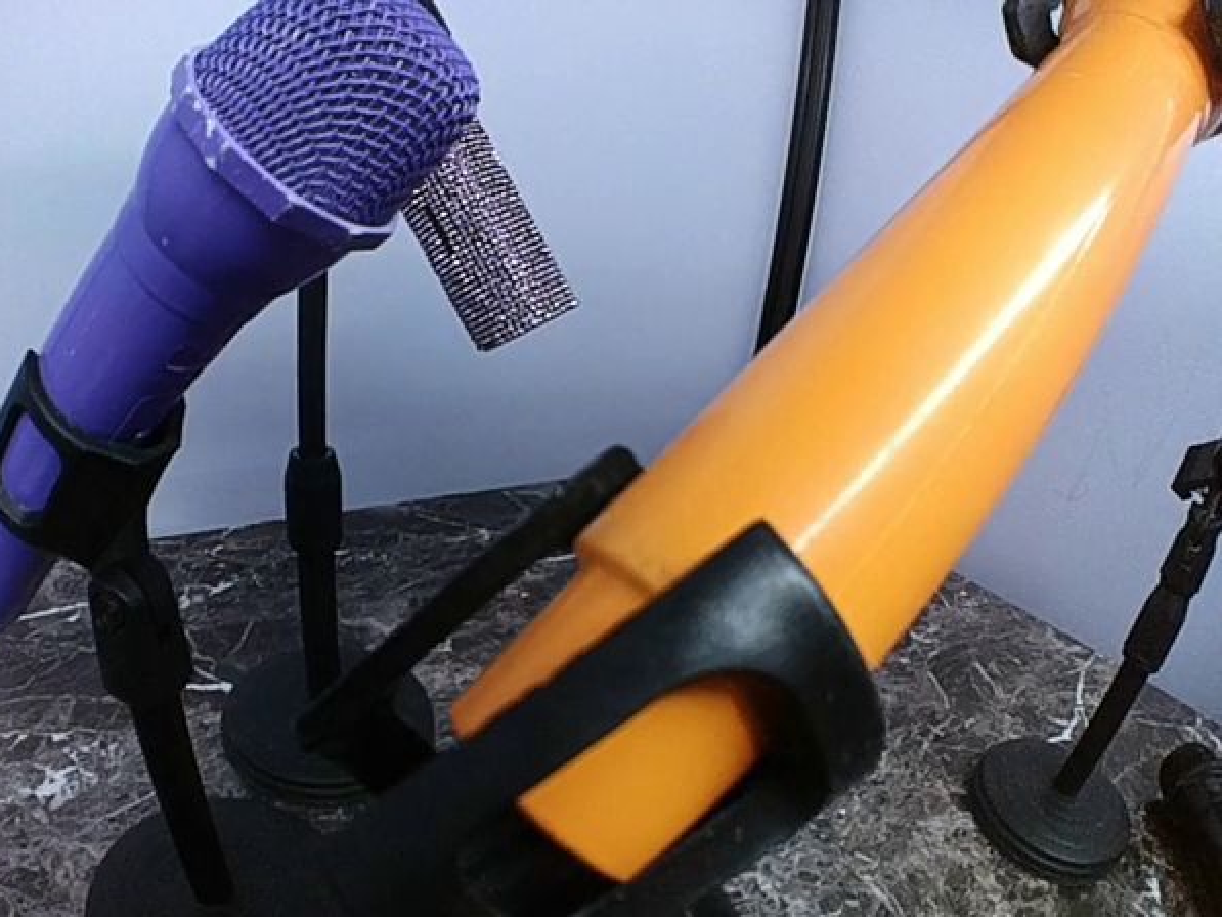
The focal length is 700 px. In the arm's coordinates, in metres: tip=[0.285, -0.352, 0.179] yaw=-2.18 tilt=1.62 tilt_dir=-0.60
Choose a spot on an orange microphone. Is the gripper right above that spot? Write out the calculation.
Orange microphone: pixel (883, 424)
Where the gripper would land: (566, 866)
Gap right in the image: about 0.019 m
Gap up in the image: about -0.010 m, ignoring height (the point only appears above the landing spot because of the viewpoint)
Image right, in the arm's axes = (cos(yaw), sin(yaw)) = (cos(-2.18), sin(-2.18)) = (-0.572, -0.820)
Image up, in the arm's axes = (-sin(yaw), cos(yaw)) = (0.820, -0.572)
Move = gap right * image right + gap up * image up = 0.019 * (-0.572, -0.820) + (-0.010) * (0.820, -0.572) = (-0.019, -0.010) m
New position = tip + move = (0.285, -0.352) + (-0.019, -0.010) = (0.266, -0.362) m
Length of the move = sqrt((-0.019)^2 + (-0.010)^2) = 0.021 m
Lined up (within 0.02 m)? 0.021 >= 0.02, so no
